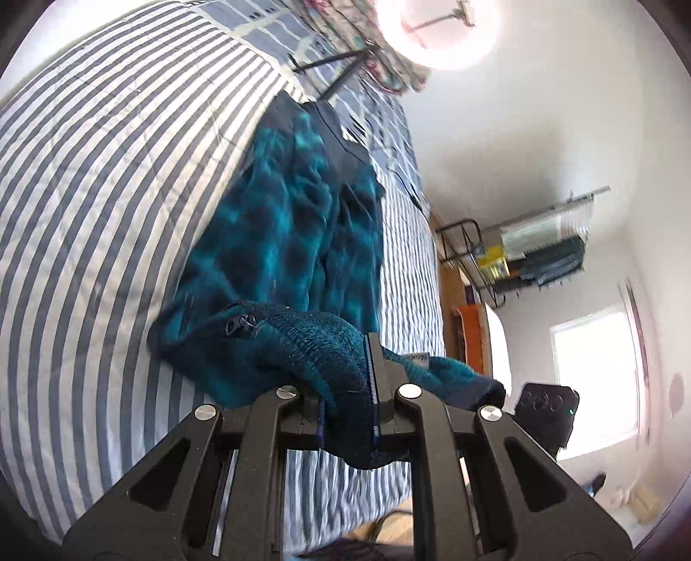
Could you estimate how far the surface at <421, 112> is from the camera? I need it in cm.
136.0 cm
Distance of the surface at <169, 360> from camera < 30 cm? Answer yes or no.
Yes
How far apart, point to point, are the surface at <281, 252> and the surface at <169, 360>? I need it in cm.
15.0 cm
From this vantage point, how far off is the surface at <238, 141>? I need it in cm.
30.0 cm
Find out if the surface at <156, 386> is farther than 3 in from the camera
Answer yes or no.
Yes
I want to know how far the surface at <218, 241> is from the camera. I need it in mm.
211 mm
